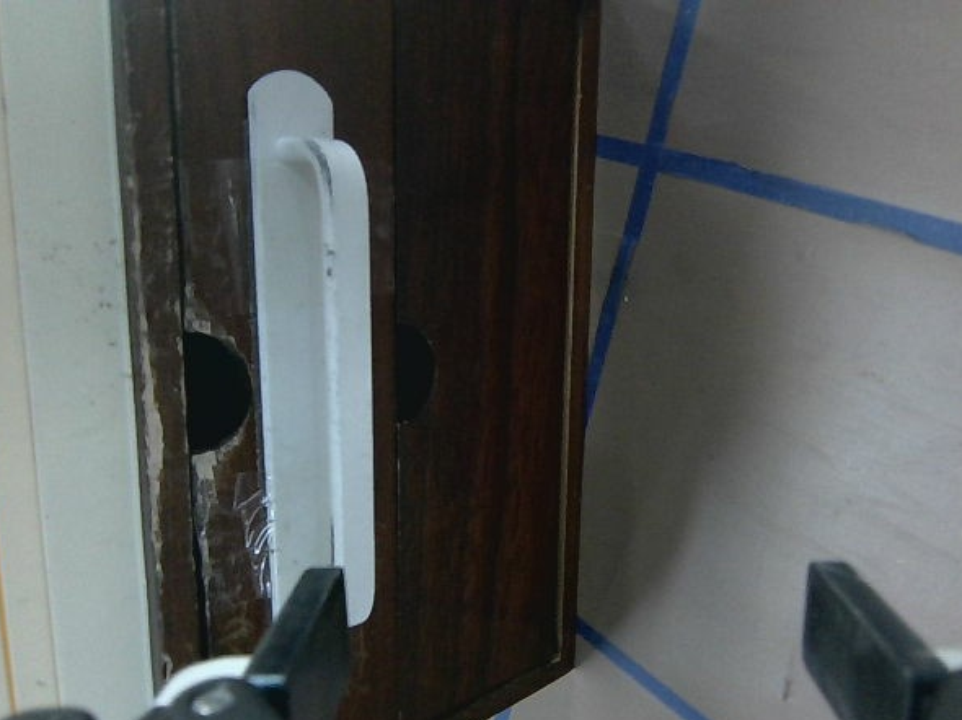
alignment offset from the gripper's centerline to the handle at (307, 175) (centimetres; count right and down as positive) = (-8, -9)
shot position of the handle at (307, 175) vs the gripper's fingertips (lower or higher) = higher
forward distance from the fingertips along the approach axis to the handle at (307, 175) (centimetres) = 10
